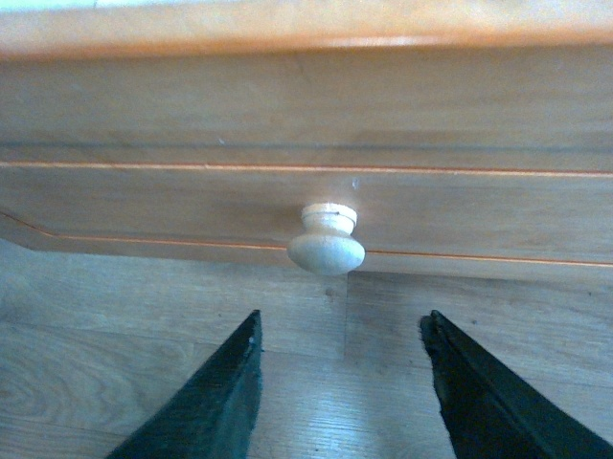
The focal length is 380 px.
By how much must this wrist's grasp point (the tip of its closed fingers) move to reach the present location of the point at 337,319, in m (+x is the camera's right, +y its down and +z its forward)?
(0.027, 0.076, 0.337)

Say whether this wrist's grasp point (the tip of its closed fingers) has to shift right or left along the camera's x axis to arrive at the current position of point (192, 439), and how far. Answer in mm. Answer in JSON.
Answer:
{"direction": "left", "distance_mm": 26}

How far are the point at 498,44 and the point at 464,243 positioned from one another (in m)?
0.079

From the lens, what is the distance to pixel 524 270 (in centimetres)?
15.9

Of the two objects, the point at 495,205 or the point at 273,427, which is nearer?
the point at 495,205

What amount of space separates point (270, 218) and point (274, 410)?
13.51 inches

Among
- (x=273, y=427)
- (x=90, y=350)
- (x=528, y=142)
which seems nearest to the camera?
(x=528, y=142)

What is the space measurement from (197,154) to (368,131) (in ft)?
0.151

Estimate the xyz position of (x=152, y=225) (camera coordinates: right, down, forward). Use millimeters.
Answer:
(-65, -4, 159)

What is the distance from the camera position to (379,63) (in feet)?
0.231

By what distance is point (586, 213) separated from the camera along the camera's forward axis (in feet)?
0.367

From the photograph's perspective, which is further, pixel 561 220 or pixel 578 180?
pixel 561 220

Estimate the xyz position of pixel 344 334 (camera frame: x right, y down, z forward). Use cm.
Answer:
(4.2, 11.3, 43.0)

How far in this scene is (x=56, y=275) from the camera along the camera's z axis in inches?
19.71

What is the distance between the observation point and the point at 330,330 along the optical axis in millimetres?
433

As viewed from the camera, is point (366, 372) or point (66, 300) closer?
point (366, 372)

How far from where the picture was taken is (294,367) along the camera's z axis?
1.386ft

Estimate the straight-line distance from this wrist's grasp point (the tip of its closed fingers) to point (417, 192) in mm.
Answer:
39

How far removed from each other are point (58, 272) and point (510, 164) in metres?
0.564

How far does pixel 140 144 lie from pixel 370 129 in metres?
0.060

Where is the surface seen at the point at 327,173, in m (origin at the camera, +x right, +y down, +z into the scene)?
(0.005, -0.015, 0.097)

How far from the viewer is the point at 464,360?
8.1 centimetres

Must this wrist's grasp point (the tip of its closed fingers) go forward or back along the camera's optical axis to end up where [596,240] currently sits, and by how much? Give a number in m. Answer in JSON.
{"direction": "forward", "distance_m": 0.029}

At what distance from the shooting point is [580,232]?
0.412ft

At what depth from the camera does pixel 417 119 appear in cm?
8.1

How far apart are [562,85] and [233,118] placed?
0.068 meters

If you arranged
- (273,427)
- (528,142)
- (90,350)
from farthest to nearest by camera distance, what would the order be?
(90,350), (273,427), (528,142)
